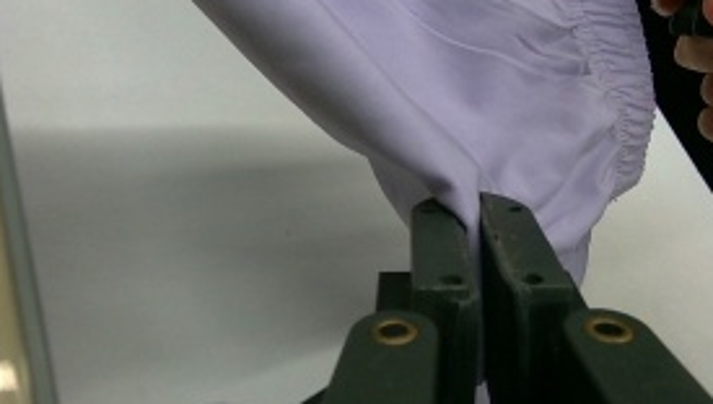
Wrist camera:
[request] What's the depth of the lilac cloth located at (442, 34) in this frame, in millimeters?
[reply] 187 mm.
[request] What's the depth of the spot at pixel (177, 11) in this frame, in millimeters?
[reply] 338 mm.
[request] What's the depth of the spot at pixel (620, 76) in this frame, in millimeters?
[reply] 212 mm.
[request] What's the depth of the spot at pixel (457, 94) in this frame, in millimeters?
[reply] 178 mm.
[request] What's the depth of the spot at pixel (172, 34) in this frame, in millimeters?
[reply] 328 mm.
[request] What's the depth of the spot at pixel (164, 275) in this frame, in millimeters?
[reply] 257 mm.
